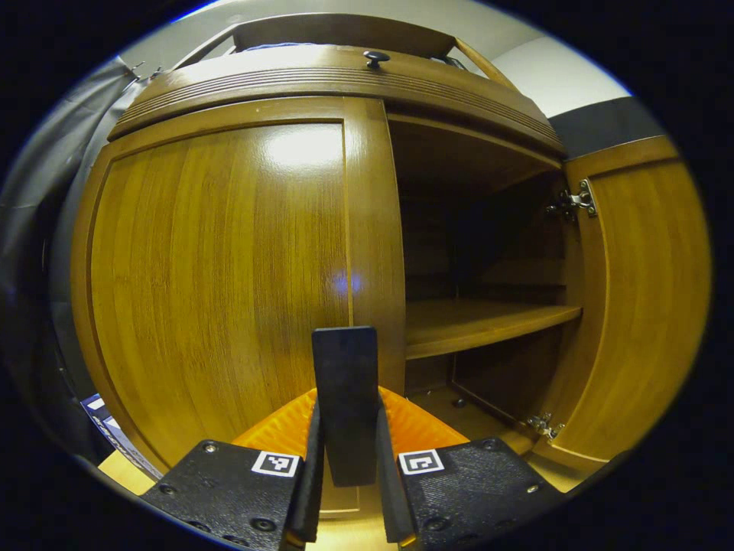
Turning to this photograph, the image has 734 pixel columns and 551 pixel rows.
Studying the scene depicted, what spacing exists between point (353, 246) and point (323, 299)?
40 millimetres

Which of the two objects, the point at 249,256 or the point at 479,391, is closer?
the point at 249,256

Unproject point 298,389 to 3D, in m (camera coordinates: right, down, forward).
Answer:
(-0.043, 0.083, 0.136)

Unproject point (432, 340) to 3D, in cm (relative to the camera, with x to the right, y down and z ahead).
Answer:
(5.2, 5.8, 18.2)

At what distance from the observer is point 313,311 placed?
0.140 m

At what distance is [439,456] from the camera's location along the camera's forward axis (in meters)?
0.058

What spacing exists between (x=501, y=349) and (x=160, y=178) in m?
0.562

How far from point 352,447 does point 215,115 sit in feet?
0.882

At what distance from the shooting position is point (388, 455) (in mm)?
66

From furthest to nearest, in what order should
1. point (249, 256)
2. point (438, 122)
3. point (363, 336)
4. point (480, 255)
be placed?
1. point (480, 255)
2. point (438, 122)
3. point (249, 256)
4. point (363, 336)

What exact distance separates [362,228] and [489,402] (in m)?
0.518

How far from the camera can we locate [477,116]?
0.579 feet

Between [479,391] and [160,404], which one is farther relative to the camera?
[479,391]

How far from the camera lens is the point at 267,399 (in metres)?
0.132

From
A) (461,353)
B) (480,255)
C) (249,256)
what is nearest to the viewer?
(249,256)

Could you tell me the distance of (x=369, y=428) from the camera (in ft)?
0.339

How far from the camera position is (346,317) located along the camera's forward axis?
145mm

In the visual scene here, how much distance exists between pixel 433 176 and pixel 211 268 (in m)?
0.319

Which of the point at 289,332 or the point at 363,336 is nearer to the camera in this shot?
the point at 363,336

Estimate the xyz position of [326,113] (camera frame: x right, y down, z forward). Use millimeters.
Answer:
(-26, -134, 140)

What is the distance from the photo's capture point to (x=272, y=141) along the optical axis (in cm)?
13.4

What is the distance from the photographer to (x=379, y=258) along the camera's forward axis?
0.491ft
